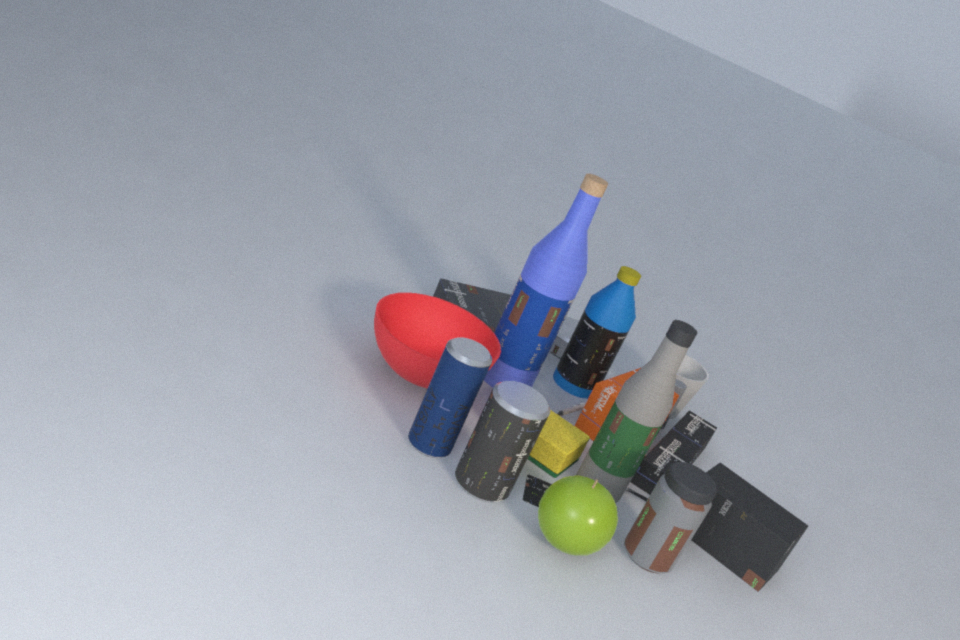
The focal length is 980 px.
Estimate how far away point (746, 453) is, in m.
1.40
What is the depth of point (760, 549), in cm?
109.9
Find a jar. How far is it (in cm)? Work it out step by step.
Position in the image: (670, 517)
Opposite edges: (641, 567), (699, 468)
Apparent size = √((699 - 641)² + (567 - 468)²) = 115 px
Real size ≈ 12.3 cm
Distance = focal length × real size / apparent size = 980 × 12.3 / 115 = 104.8 cm
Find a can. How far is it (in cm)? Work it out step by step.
Position in the image: (502, 441)
Opposite edges: (473, 496), (528, 386)
Apparent size = √((528 - 473)² + (496 - 386)²) = 123 px
Real size ≈ 13.2 cm
Distance = focal length × real size / apparent size = 980 × 13.2 / 123 = 105.2 cm
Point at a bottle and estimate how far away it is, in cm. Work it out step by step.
Position in the image: (637, 414)
Opposite edges: (618, 394), (664, 420)
Apparent size = √((664 - 618)² + (420 - 394)²) = 53 px
Real size ≈ 5.9 cm
Distance = focal length × real size / apparent size = 980 × 5.9 / 53 = 109.1 cm
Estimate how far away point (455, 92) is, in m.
2.53
